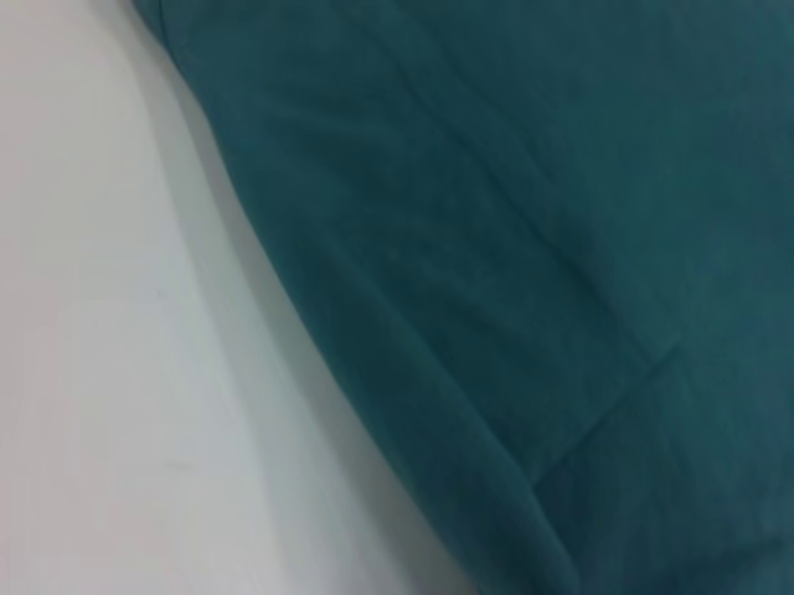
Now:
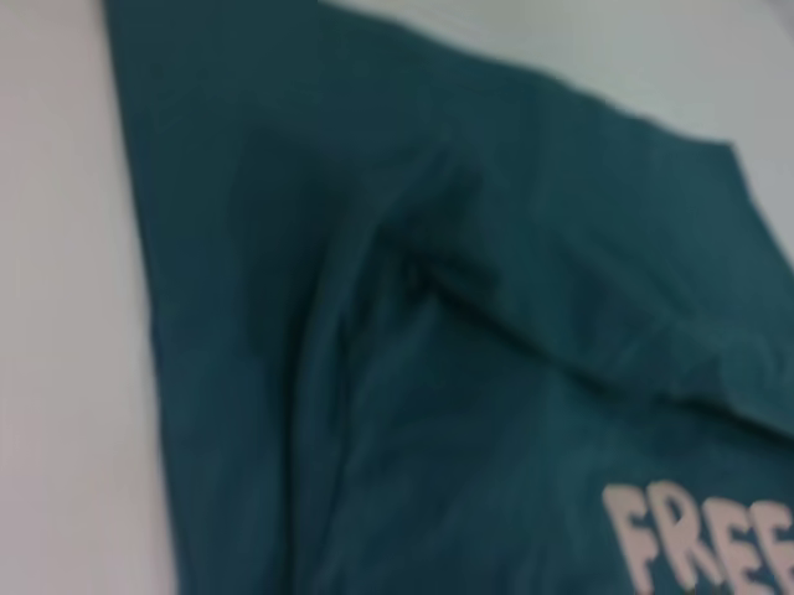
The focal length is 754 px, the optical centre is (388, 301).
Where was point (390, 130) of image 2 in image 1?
out of view
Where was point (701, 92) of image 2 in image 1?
out of view
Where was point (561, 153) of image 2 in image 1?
out of view
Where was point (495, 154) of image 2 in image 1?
out of view
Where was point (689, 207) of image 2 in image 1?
out of view
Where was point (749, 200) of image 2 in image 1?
out of view
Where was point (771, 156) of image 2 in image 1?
out of view
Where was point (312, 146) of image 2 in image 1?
out of view
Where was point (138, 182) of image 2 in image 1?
out of view
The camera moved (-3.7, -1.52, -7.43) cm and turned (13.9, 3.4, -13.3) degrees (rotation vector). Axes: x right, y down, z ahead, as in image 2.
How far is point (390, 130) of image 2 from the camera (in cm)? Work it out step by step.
Same point in image 1: out of view, so can't triangulate
Estimated depth ≈ 40.5 cm
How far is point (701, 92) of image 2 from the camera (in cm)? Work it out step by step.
Same point in image 1: out of view, so can't triangulate
Estimated depth ≈ 70.2 cm
